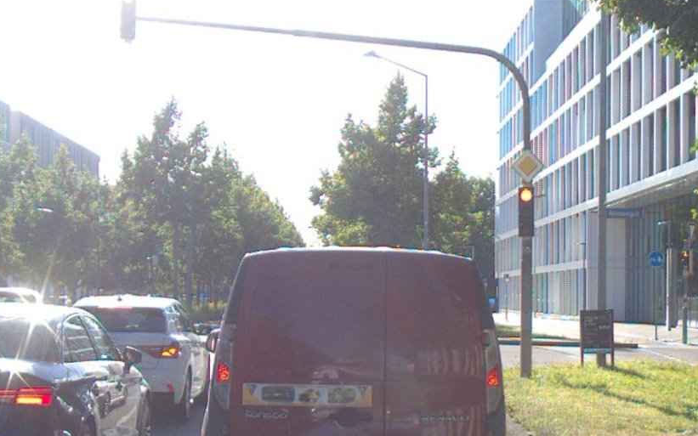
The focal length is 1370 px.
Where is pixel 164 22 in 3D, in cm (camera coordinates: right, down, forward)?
(-315, -318, 2375)

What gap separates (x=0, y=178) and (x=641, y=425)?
217 ft

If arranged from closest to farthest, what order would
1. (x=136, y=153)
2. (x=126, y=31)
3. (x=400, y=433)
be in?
(x=400, y=433)
(x=126, y=31)
(x=136, y=153)

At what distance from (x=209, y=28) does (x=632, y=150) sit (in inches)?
1970

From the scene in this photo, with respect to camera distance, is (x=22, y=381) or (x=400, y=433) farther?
(x=22, y=381)

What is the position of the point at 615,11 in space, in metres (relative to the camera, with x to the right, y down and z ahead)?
(2.78, -2.05, 14.36)

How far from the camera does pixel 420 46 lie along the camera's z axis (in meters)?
23.7

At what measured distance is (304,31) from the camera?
23.7 m

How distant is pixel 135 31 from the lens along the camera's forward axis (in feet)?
76.7

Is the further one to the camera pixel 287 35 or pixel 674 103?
pixel 674 103

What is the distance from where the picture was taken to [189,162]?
68.3 metres

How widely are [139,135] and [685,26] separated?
191 ft

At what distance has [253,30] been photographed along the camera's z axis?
23703 millimetres

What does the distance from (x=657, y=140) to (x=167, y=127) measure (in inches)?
951

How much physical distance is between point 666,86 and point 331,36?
41.8 meters

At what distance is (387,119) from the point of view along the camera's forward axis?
69.2 meters

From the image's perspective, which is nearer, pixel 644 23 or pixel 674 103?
pixel 644 23

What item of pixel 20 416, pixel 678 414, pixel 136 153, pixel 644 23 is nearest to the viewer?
pixel 20 416

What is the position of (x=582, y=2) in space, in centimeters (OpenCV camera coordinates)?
(266, -234, 1567)

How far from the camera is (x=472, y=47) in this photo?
23.7m

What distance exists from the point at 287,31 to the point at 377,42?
1535mm

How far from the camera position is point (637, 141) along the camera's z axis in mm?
70617

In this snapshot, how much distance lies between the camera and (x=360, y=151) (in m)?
69.1
